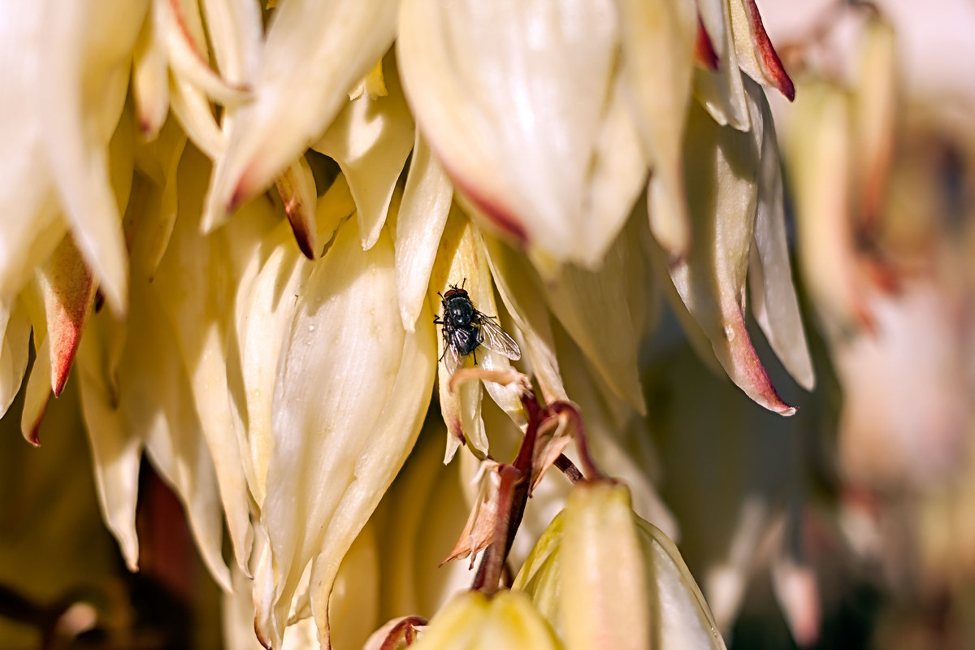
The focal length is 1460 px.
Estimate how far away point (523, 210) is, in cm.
11.3
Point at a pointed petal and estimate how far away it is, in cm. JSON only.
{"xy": [209, 336], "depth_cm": 14.3}
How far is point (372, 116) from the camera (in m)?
0.128
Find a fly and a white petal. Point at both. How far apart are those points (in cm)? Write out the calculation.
Fly: pixel (470, 331), depth ≈ 12.9 cm
White petal: pixel (723, 245), depth ≈ 13.4 cm
Difference in the image plane ≈ 2.5 cm
Depth difference = 13.4 − 12.9 = 0.5 cm
Total distance = √(difference in the image plane² + depth difference²) = √(2.5² + 0.5²) = 2.5 cm
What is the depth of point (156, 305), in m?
0.146
